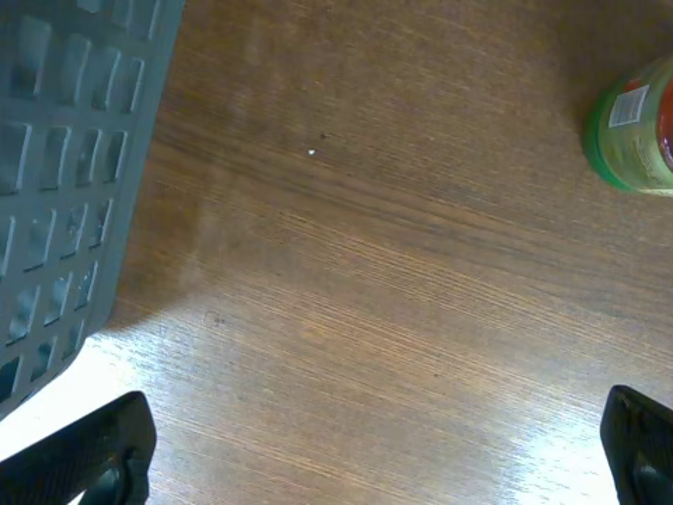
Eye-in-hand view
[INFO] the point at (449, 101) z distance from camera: 259 millimeters
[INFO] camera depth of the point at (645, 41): 233 millimeters
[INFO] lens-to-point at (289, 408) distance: 312 millimeters
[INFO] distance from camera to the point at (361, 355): 296 millimeters
